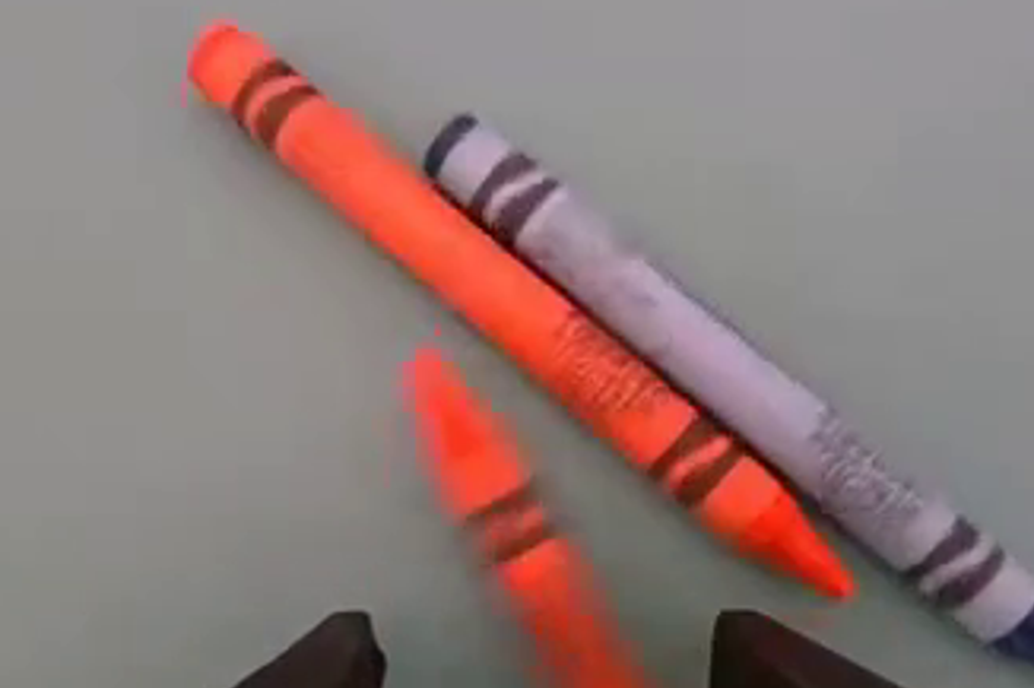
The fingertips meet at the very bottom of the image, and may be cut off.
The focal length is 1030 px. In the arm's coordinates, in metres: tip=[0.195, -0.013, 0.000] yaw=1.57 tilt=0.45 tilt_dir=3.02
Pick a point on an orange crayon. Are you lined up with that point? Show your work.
Orange crayon: at (505, 305)
Where the gripper would land: (544, 664)
Offset right in the image ≈ -0.004 m
Offset up in the image ≈ 0.037 m
Image right, in the arm's axes = (cos(yaw), sin(yaw)) = (cos(1.57), sin(1.57)) = (0.001, 1.000)
Image up, in the arm's axes = (-sin(yaw), cos(yaw)) = (-1.000, 0.001)
Move = offset right × image right + offset up × image up = -0.004 × (0.001, 1.000) + 0.037 × (-1.000, 0.001) = (-0.037, -0.004) m
Target = tip + move = (0.195, -0.013) + (-0.037, -0.004) = (0.158, -0.017) m
Length of the move = √((-0.037)² + (-0.004)²) = 0.037 m
Lined up (within 0.02 m)? 0.037 ≥ 0.02, so no
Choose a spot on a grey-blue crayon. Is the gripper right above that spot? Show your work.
Grey-blue crayon: at (743, 397)
Where the gripper would land: (544, 664)
Offset right in the image ≈ 0.019 m
Offset up in the image ≈ 0.027 m
Image right, in the arm's axes = (cos(yaw), sin(yaw)) = (cos(1.57), sin(1.57)) = (0.001, 1.000)
Image up, in the arm's axes = (-sin(yaw), cos(yaw)) = (-1.000, 0.001)
Move = offset right × image right + offset up × image up = 0.019 × (0.001, 1.000) + 0.027 × (-1.000, 0.001) = (-0.027, 0.019) m
Target = tip + move = (0.195, -0.013) + (-0.027, 0.019) = (0.168, 0.006) m
Length of the move = √((-0.027)² + 0.019²) = 0.033 m
Lined up (within 0.02 m)? 0.033 ≥ 0.02, so no
